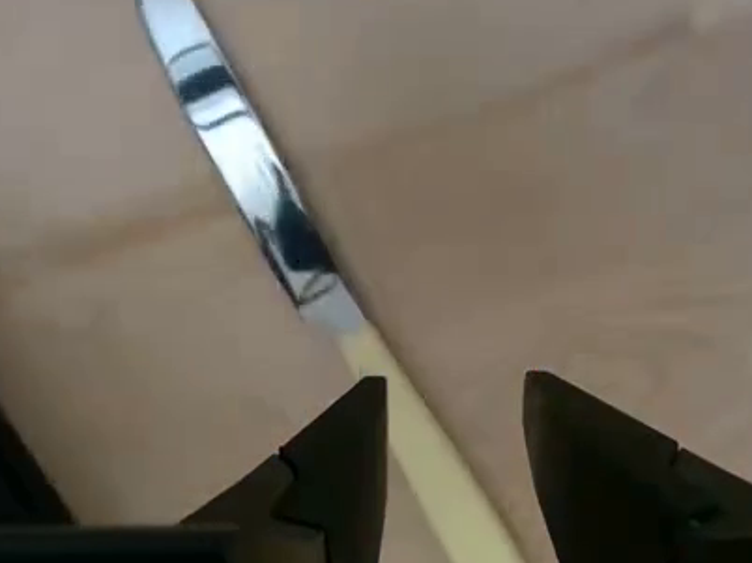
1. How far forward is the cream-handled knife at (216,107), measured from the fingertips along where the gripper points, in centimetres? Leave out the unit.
6.8
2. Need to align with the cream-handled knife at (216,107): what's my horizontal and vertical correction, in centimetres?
5.7 left, 4.6 up
